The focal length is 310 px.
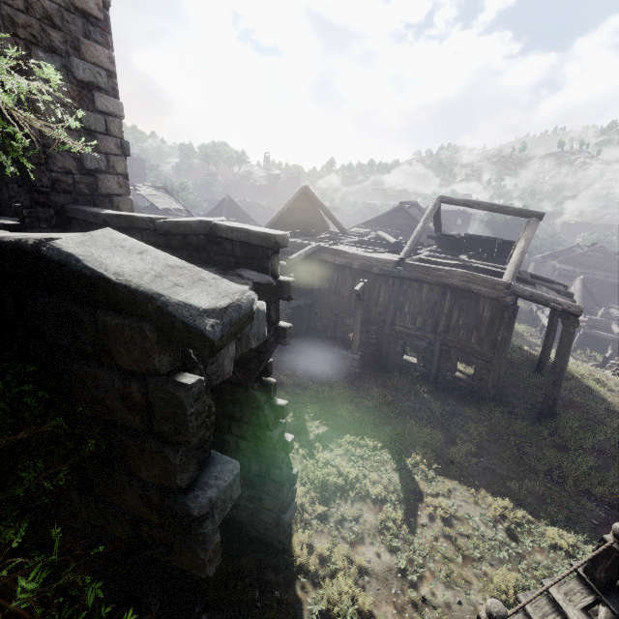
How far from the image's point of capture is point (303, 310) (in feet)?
59.9

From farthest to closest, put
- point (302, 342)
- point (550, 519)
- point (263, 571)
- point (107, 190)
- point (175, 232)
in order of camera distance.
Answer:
1. point (302, 342)
2. point (550, 519)
3. point (107, 190)
4. point (263, 571)
5. point (175, 232)

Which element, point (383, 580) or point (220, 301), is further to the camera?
point (383, 580)

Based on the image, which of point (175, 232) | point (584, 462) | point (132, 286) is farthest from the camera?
point (584, 462)

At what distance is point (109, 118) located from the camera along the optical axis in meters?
6.86

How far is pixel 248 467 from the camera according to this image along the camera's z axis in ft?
21.5

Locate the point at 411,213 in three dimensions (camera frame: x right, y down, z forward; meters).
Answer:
(9.76, -9.21, 29.61)

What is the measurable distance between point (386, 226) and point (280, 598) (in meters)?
30.0

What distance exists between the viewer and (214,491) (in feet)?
7.27

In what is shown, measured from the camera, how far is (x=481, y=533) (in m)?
8.04

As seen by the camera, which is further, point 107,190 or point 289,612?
point 107,190

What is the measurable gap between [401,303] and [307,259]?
18.9ft

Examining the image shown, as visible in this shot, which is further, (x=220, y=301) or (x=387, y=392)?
(x=387, y=392)

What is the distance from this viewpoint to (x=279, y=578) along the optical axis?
21.4 ft

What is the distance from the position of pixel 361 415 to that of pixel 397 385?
3.04m

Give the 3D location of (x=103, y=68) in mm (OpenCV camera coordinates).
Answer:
(-4394, -5159, 6617)

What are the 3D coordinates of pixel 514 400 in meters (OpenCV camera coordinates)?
(9.06, 4.05, 13.70)

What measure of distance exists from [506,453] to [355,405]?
5.44m

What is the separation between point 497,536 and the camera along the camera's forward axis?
8.00 meters

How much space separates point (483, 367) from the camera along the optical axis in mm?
13438

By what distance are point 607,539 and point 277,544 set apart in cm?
596

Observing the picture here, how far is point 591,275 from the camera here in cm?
4000

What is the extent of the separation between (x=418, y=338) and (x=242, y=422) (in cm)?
1088
